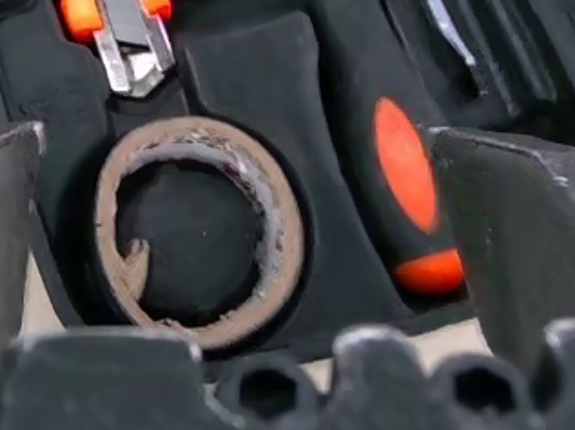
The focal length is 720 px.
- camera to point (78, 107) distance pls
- 172 millimeters
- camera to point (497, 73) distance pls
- 200 millimeters
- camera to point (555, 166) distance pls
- 81 millimeters
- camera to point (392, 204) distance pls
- 179 millimeters
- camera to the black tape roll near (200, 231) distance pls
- 175 millimeters
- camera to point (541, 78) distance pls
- 195 millimeters
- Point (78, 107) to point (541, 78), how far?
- 119 millimeters
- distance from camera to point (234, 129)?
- 175 millimeters
